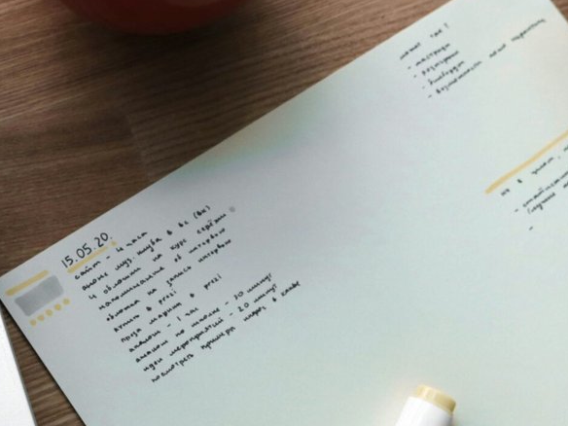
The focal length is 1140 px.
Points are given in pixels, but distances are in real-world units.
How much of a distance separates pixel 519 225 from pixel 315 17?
137mm

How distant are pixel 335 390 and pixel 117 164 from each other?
139 mm

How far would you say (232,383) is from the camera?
491 millimetres

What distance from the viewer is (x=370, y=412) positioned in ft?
1.63

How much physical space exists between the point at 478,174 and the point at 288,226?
0.10 m

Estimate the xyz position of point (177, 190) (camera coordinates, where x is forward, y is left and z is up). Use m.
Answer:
(0.51, 0.05, 0.01)

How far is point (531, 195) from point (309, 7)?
0.14 m

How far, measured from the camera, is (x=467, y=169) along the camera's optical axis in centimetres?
54

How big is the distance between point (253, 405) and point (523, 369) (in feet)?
0.40

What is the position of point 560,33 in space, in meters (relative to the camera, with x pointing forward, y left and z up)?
(0.56, -0.14, 0.09)

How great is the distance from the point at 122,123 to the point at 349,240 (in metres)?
0.12

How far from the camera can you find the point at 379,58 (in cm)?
54

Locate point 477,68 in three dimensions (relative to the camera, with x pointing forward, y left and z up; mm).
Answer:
(551, -93, 70)

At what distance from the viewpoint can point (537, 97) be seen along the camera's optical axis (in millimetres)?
555

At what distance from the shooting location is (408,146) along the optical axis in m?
0.53

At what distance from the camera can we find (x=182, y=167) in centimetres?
52

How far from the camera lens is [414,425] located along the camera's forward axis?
0.48 meters

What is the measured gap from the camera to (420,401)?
0.49 m
